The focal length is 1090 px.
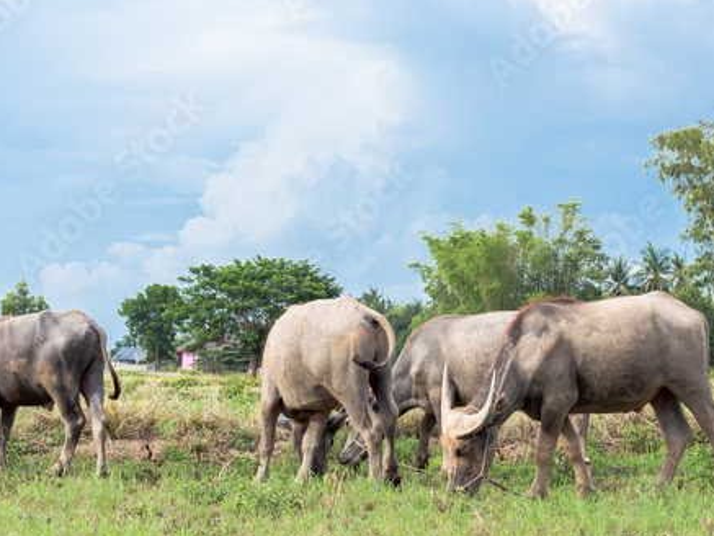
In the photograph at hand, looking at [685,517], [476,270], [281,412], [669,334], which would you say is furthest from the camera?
[476,270]

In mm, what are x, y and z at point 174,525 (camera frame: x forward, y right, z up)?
(8486, -1372, -1957)

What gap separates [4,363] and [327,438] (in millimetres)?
3836

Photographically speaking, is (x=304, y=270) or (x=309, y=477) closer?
(x=309, y=477)

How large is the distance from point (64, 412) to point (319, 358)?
10.9 ft

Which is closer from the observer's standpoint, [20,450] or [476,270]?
[20,450]

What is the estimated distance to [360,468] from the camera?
12622 mm

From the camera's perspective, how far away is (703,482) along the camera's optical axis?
10.4 meters

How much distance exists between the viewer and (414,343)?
42.2 feet

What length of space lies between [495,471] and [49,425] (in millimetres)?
6875

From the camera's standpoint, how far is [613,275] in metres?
72.5

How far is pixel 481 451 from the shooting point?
981 cm

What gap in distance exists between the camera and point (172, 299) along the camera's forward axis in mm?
78323

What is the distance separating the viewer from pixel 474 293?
2858 inches

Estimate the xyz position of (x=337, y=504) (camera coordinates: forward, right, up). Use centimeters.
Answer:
(923, -15, -198)

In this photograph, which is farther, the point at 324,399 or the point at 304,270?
the point at 304,270

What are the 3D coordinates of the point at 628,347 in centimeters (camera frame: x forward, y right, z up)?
(988, 252, -74)

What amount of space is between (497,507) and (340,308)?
127 inches

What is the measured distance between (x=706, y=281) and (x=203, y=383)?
130 ft

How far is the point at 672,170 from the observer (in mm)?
66519

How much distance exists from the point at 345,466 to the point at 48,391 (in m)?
3.51

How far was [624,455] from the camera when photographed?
14.0 m

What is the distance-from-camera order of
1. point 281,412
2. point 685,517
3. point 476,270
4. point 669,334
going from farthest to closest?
point 476,270 → point 281,412 → point 669,334 → point 685,517
